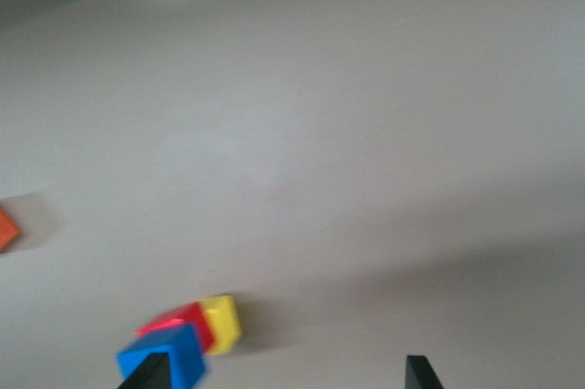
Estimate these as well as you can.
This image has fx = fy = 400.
1. how far the red block at 188,314 from gripper fingers
I need it in centimetres. A rough figure will do.
~26 cm.
2. Is the yellow cube at 218,309 beyond where the jaws end up after a 10 cm advance along their pointing direction?
Yes.
3. In this picture, the yellow cube at 218,309 is left of the gripper or right?
Left.
